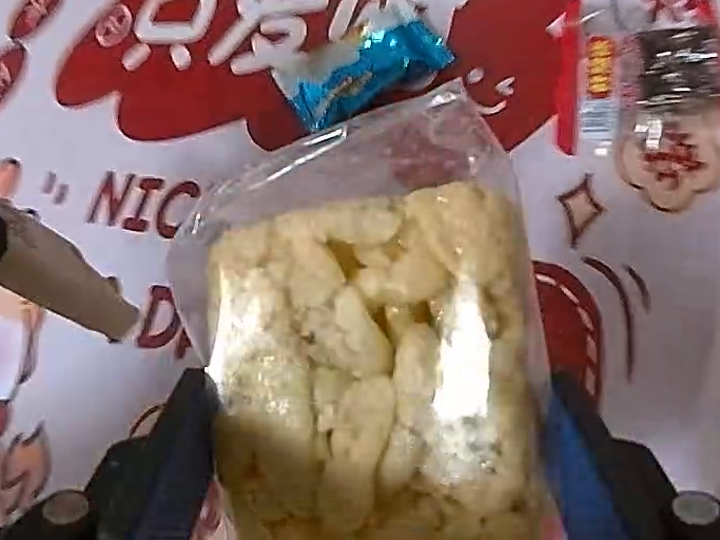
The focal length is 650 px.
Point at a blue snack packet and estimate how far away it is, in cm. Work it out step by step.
Position in the image: (337, 78)
Opposite edges: (292, 106), (428, 28)
Size in pixels = √((428 - 292)² + (106 - 28)²) = 157 px
Physical size ≈ 7.8 cm
Distance = focal length · physical size / size in pixels = 650 · 7.8 / 157 = 32.3 cm
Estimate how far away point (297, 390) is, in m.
0.113
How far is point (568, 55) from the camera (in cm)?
30.1
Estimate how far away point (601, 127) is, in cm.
28.1
